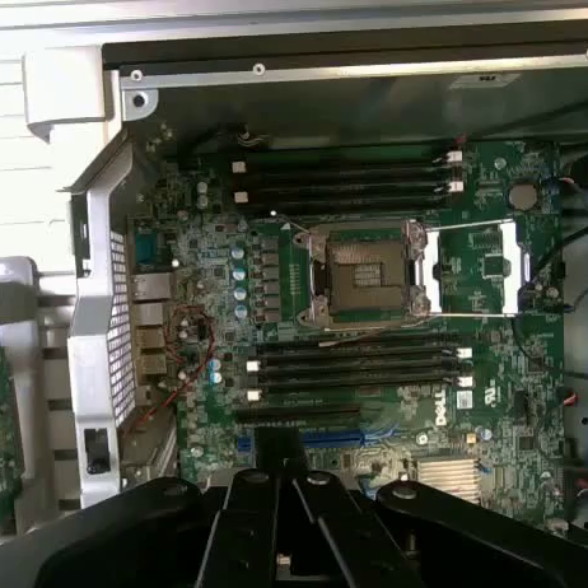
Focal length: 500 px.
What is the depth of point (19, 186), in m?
0.373
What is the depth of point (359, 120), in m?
0.296
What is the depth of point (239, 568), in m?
0.077
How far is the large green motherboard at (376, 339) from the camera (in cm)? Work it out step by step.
Physical span ≈ 30.1 cm
Edges: (140, 347), (561, 334)
Apparent span = √((561 − 140)² + (347 − 334)²) = 421 px
Distance from the camera = focal length × physical span / apparent span = 500 × 30.1 / 421 = 35.7 cm
